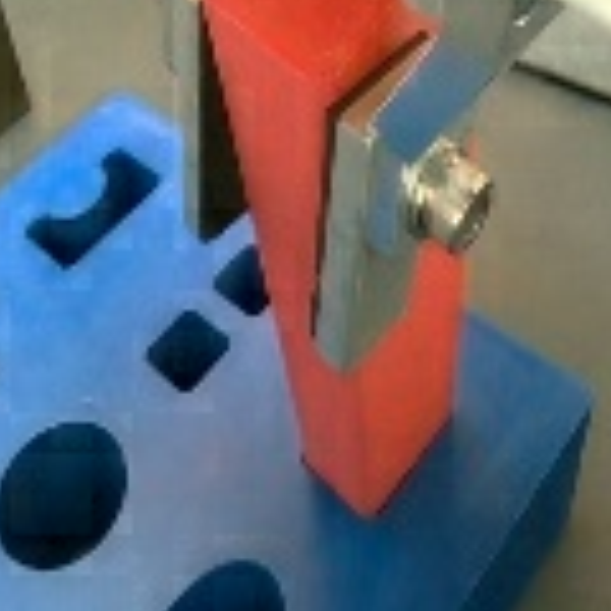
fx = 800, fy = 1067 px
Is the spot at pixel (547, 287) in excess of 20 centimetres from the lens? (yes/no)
yes
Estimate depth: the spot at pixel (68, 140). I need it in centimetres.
around 33 centimetres
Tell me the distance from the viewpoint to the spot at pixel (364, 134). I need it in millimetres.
around 118 millimetres
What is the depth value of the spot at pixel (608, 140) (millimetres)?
around 389 millimetres
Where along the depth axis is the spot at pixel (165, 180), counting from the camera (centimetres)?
around 32 centimetres
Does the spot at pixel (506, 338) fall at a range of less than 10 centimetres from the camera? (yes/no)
no
